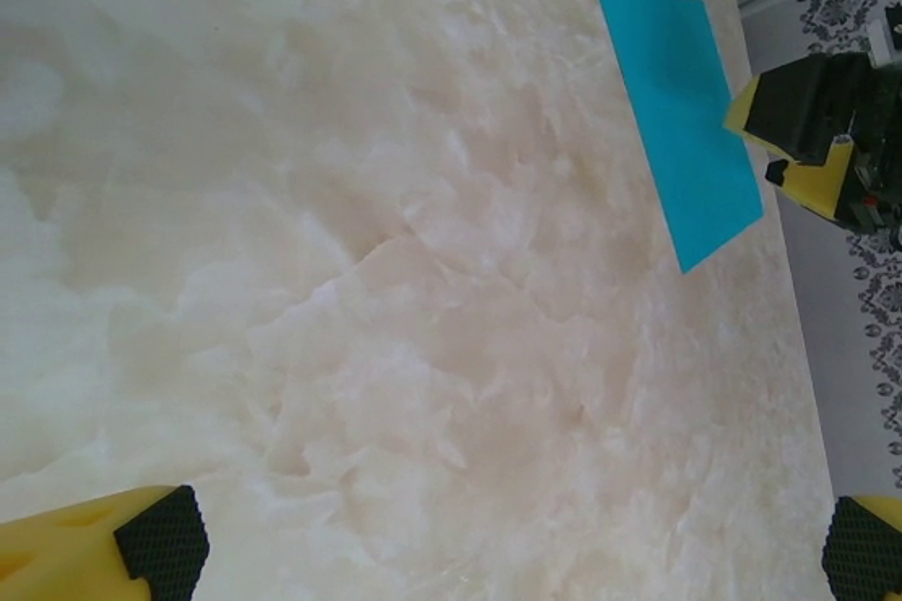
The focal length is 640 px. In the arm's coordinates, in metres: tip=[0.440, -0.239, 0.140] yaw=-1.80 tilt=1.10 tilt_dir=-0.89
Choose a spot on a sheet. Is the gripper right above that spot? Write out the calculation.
Sheet: pixel (675, 122)
Spot straight below the gripper: (159, 510)
Gap right in the picture ≈ 0.307 m
Gap up in the picture ≈ 0.268 m
Picture right, in the arm's axes = (cos(yaw), sin(yaw)) = (cos(-1.80), sin(-1.80)) = (-0.227, -0.974)
Picture up, in the arm's axes = (-sin(yaw), cos(yaw)) = (0.974, -0.227)
Move = gap right × picture right + gap up × picture up = 0.307 × (-0.227, -0.974) + 0.268 × (0.974, -0.227) = (0.191, -0.360) m
Target = tip + move = (0.440, -0.239) + (0.191, -0.360) = (0.631, -0.599) m
Distance to move = √(0.191² + (-0.360)²) = 0.408 m
Lined up (within 0.02 m)? 0.408 ≥ 0.02, so no
